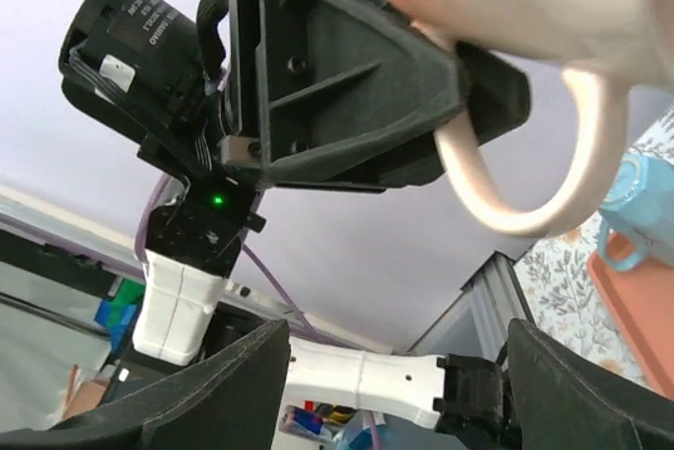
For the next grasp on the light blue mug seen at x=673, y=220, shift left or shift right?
right
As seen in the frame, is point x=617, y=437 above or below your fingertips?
below
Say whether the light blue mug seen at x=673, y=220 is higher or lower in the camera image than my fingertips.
higher
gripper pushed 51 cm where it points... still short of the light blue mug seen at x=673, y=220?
no
